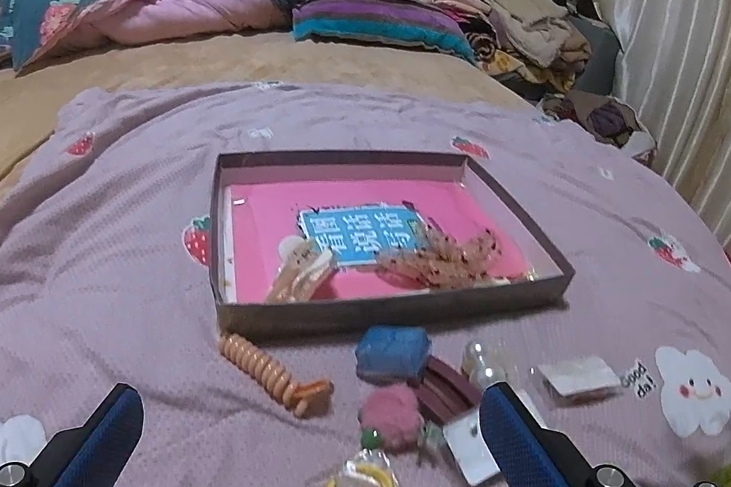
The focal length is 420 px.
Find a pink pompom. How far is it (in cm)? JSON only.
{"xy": [391, 423], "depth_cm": 22.3}
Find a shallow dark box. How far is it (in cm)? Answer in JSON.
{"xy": [377, 311], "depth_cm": 28.8}
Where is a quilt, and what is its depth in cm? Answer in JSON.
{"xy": [107, 264], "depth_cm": 33.3}
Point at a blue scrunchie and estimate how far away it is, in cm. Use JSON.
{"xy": [392, 352], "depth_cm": 25.7}
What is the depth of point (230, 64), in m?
0.880
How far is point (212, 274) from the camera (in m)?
0.287
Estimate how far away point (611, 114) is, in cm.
131.3
